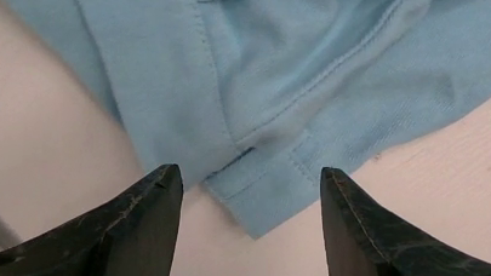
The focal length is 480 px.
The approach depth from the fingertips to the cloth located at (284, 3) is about 64 mm.
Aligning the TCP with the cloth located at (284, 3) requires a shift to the right.
